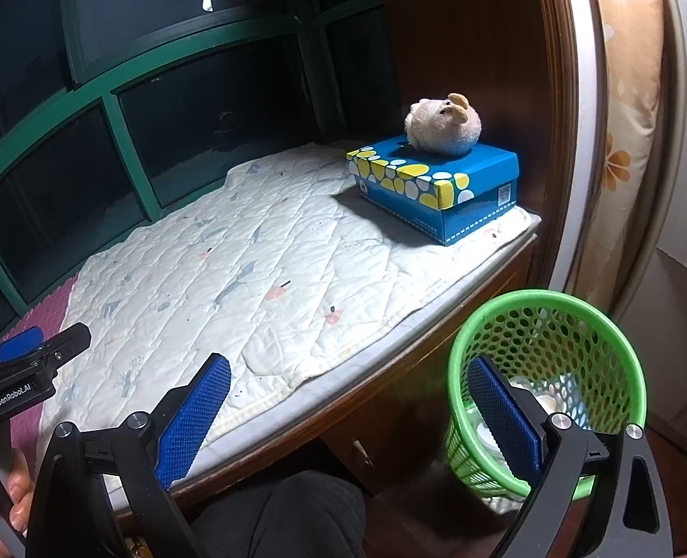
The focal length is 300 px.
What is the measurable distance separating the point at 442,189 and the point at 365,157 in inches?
6.52

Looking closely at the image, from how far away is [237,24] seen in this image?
1.894ft

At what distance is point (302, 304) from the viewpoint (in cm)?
33.5

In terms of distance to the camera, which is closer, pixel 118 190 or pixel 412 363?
pixel 412 363

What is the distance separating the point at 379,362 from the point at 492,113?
36.9 centimetres

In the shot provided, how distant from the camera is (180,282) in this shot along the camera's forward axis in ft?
1.433

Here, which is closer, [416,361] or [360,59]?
[416,361]

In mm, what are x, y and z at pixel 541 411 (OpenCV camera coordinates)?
(58, 40, 69)

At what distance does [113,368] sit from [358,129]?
88.7cm

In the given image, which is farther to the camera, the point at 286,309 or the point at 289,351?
the point at 286,309

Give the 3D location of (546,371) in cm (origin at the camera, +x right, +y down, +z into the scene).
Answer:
(32.4, 15.1, 38.6)

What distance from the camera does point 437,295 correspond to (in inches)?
11.96

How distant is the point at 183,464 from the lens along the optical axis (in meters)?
0.067

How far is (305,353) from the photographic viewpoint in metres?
0.280

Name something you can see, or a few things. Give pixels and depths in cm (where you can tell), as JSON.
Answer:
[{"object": "plush toy", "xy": [445, 123], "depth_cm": 31.1}, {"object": "green mesh wastebasket", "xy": [550, 387]}, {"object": "wooden wall", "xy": [469, 55], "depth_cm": 31.4}]

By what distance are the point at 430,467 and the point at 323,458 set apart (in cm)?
41.3

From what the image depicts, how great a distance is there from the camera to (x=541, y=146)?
1.022 feet

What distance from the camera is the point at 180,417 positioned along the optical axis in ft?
0.231
